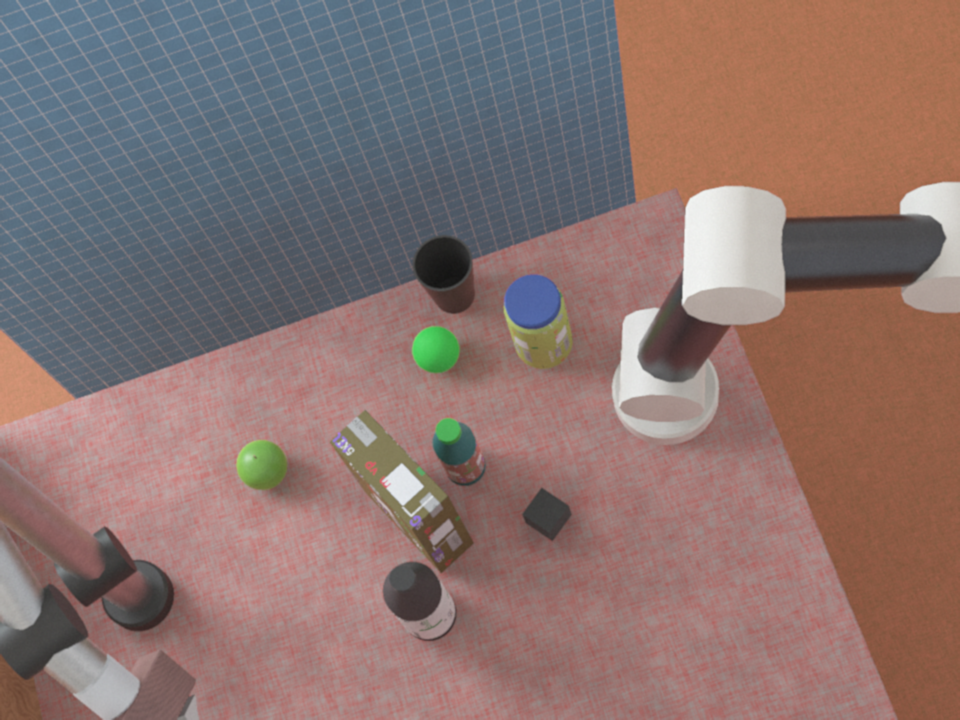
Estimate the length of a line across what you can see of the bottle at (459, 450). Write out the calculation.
Physical size ≈ 5.1 cm
Edge pixels: (440, 460), (476, 442)
Apparent size = √((476 - 440)² + (460 - 442)²) = 40 px
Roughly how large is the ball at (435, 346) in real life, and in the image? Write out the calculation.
Physical size ≈ 6.0 cm
Edge pixels: (435, 326), (435, 372)
Apparent size = 372 - 326 = 46 px
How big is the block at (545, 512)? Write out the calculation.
Physical size ≈ 5.0 cm
Edge pixels: (530, 502), (563, 525)
Apparent size = √((563 - 530)² + (525 - 502)²) = 40 px
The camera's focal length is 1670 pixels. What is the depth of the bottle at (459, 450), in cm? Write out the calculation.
Depth = focal length · physical size / apparent size = 1670 · 5.1 / 40 = 212.9 cm
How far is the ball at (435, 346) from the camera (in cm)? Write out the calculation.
Depth = focal length · physical size / apparent size = 1670 · 6.0 / 46 = 217.8 cm
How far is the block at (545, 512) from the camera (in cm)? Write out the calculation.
Depth = focal length · physical size / apparent size = 1670 · 5.0 / 40 = 208.8 cm
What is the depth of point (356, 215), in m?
2.648
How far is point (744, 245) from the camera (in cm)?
170.0
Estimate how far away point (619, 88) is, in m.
2.547
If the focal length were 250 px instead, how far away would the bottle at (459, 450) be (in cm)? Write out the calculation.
Depth = focal length · physical size / apparent size = 250 · 5.1 / 40 = 31.9 cm
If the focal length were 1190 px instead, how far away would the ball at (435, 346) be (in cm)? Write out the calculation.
Depth = focal length · physical size / apparent size = 1190 · 6.0 / 46 = 155.2 cm
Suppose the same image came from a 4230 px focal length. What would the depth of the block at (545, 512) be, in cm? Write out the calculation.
Depth = focal length · physical size / apparent size = 4230 · 5.0 / 40 = 528.8 cm
